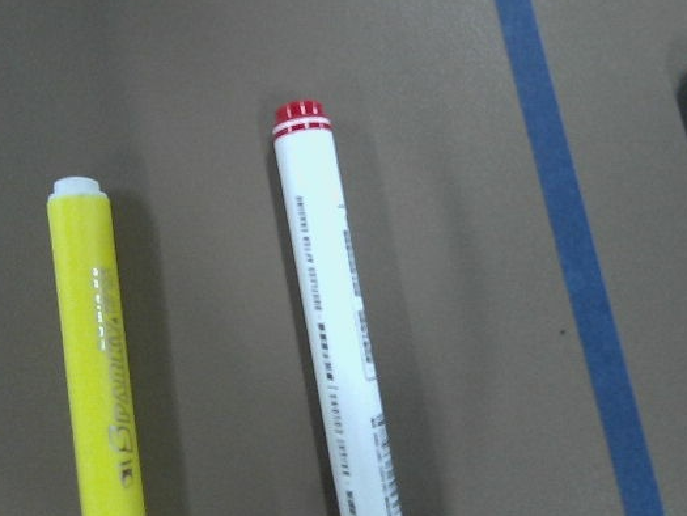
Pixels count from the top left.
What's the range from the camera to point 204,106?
About 16.9 cm.
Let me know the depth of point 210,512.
About 16.0 cm.
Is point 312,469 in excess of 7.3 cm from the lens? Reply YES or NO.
YES.
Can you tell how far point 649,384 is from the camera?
About 16.3 cm.
